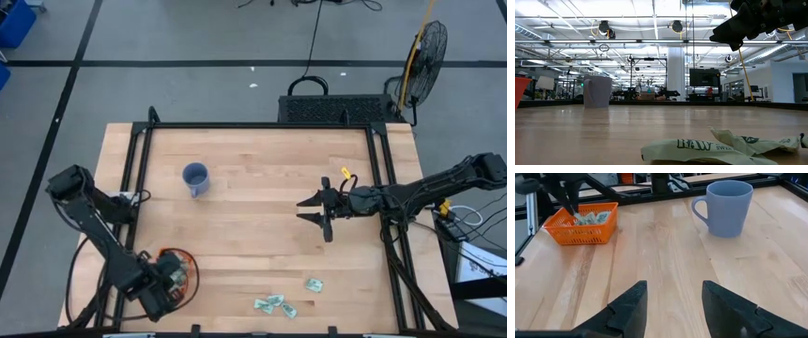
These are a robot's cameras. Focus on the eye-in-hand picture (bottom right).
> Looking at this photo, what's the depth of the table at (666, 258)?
0.413 m
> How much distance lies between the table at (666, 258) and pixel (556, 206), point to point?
0.443 m
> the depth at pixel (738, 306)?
0.076 m
